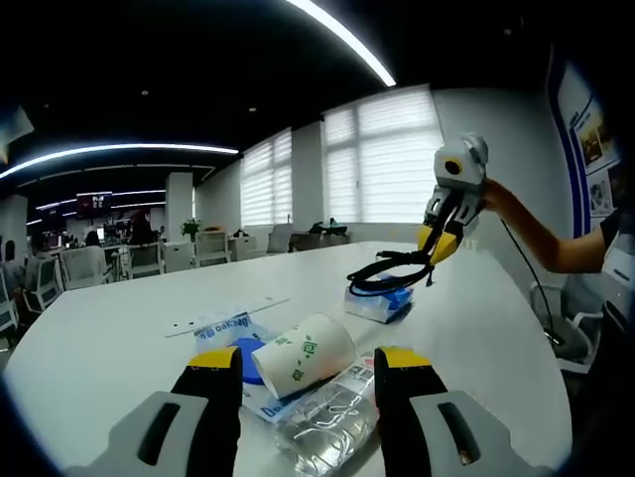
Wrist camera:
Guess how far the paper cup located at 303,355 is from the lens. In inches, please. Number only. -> 6.7
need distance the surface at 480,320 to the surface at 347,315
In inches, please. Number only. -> 11.0
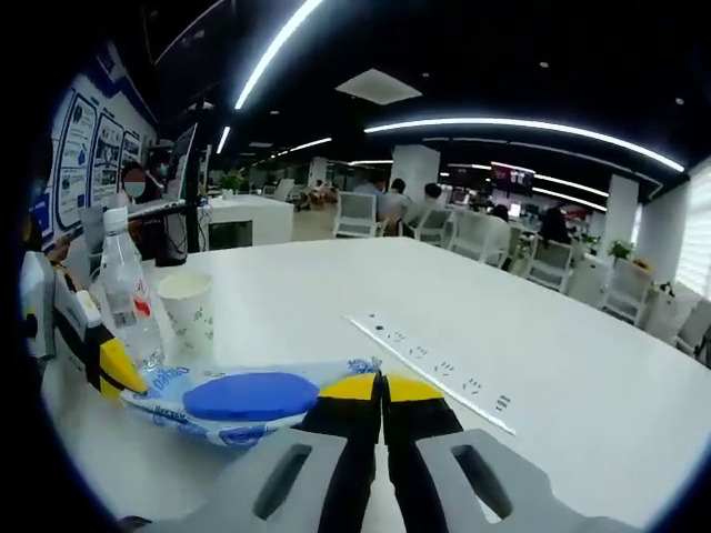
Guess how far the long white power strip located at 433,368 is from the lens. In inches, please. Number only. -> 10.9
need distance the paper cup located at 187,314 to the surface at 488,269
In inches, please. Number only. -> 33.6
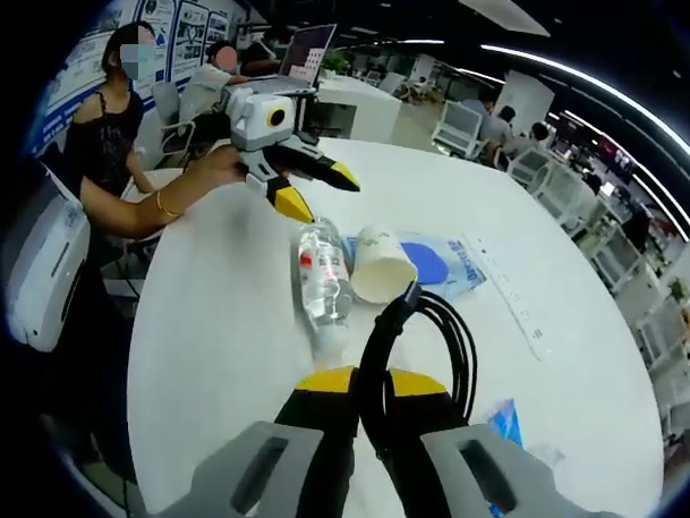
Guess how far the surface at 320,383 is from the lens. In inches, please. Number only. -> 3.7
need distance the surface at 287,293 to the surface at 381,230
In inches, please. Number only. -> 5.7
